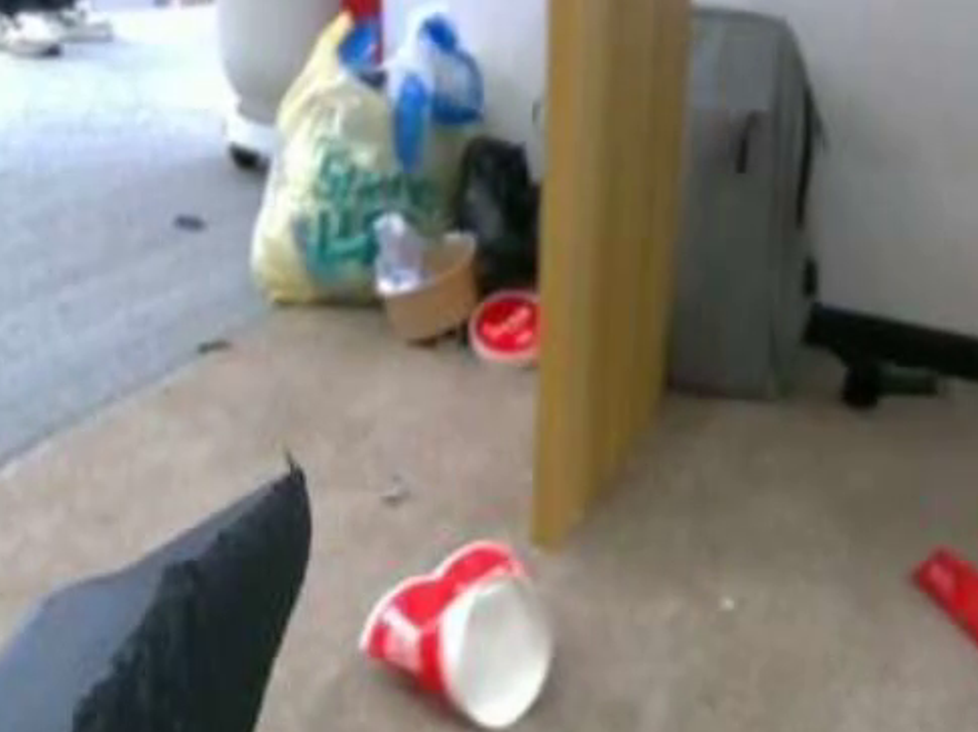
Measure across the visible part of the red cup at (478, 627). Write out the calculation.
Physical span ~ 12.7 cm
Edges: (407, 581), (548, 672)
Span in pixels = sqrt((548 - 407)**2 + (672 - 581)**2) = 168 px
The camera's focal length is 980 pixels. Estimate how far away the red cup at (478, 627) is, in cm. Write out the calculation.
Depth = focal length * physical span / span in pixels = 980 * 12.7 / 168 = 74.1 cm
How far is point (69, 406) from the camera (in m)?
1.138
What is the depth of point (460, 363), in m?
1.322
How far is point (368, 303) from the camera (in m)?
1.463
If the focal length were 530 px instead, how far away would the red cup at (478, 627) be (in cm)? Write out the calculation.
Depth = focal length * physical span / span in pixels = 530 * 12.7 / 168 = 40.1 cm
